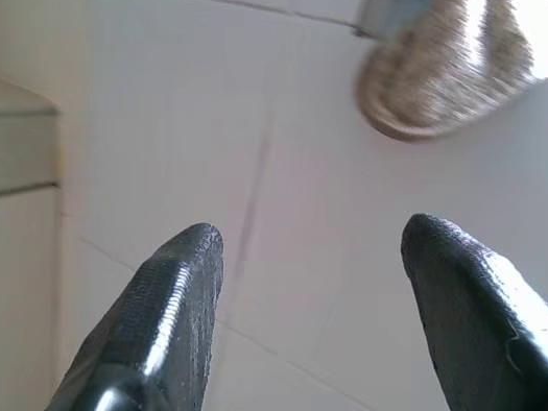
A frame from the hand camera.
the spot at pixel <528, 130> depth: 22.9 centimeters
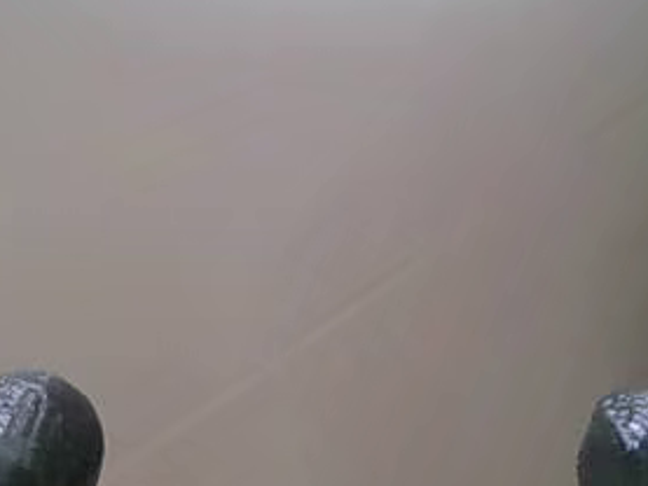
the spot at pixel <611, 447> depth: 9.6 centimeters
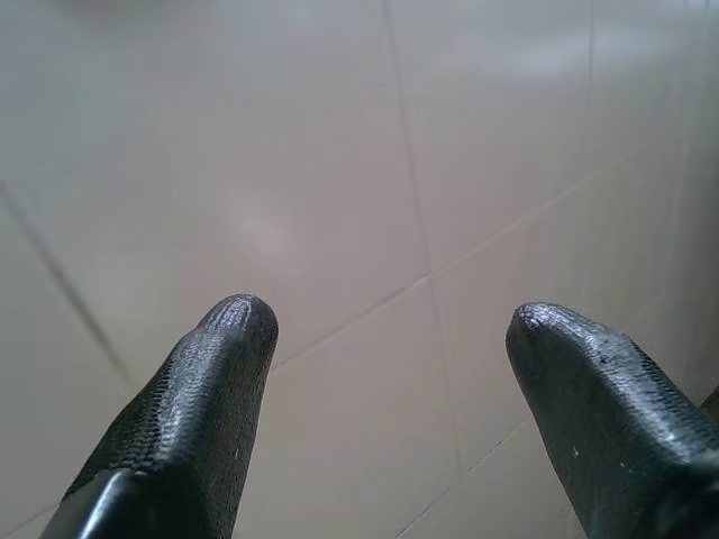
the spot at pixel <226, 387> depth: 6.8 centimeters
